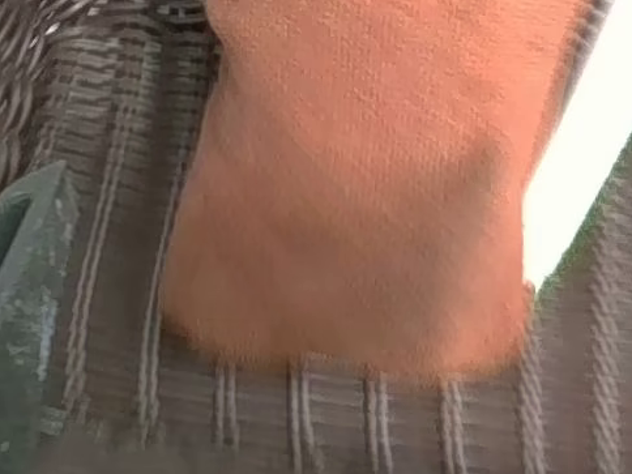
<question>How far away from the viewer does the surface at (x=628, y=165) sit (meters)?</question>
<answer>Estimated at 0.260 m.</answer>
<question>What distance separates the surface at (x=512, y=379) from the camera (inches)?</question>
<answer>It's about 9.4 in away.</answer>
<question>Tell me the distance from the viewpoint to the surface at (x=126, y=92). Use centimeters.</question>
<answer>Maybe 25.5 cm.</answer>
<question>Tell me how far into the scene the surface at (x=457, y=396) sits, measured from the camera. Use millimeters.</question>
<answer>Roughly 235 mm from the viewpoint.</answer>
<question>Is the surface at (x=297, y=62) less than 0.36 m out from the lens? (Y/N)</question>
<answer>Y</answer>
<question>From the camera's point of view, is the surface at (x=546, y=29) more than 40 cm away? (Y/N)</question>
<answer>N</answer>
